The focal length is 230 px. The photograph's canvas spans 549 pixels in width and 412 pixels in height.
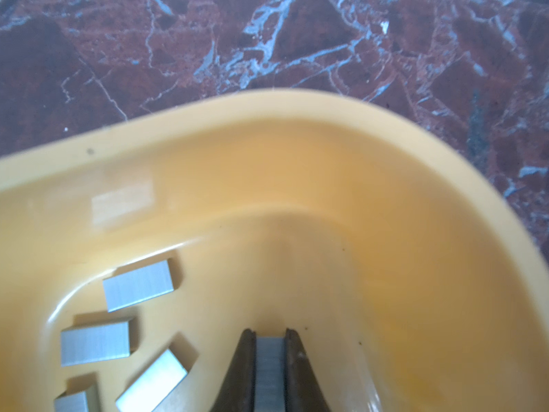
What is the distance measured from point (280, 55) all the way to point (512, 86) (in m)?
0.120

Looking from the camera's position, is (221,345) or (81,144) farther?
(221,345)

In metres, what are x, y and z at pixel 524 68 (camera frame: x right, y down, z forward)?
(0.130, -0.067, 0.125)

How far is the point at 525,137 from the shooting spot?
0.120 meters

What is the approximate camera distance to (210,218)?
10.1cm

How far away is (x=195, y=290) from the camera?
3.84 inches

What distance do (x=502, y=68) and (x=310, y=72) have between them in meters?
0.100

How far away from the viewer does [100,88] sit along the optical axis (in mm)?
111

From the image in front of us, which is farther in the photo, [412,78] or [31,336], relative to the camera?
[412,78]

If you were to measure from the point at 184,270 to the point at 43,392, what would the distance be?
0.226 feet

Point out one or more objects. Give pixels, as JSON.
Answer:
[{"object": "yellow tray", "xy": [409, 199]}]

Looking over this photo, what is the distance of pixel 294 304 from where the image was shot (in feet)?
0.326

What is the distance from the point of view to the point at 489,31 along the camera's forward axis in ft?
0.417

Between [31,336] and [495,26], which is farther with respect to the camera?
[495,26]

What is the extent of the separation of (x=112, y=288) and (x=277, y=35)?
5.32 inches

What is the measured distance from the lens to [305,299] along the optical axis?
0.100 m

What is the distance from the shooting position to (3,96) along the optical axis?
0.108 meters

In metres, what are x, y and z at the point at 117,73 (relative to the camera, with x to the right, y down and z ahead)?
(-0.078, -0.061, 0.113)
